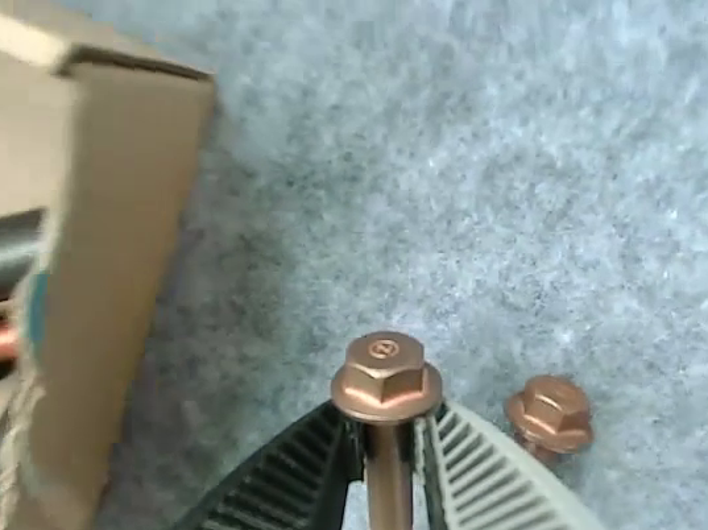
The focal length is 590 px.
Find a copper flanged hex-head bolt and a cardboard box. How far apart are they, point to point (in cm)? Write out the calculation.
Copper flanged hex-head bolt: at (547, 414), depth ≈ 13.4 cm
Cardboard box: at (96, 119), depth ≈ 8.8 cm
Offset in the image plane ≈ 9.3 cm
Depth offset = 13.4 - 8.8 = 4.6 cm
Distance = sqrt(offset in the image plane^2 + depth offset^2) = sqrt(9.3^2 + 4.6^2) = 10.4 cm
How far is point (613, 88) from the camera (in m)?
0.121
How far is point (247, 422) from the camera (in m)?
0.155
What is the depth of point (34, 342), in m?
0.094
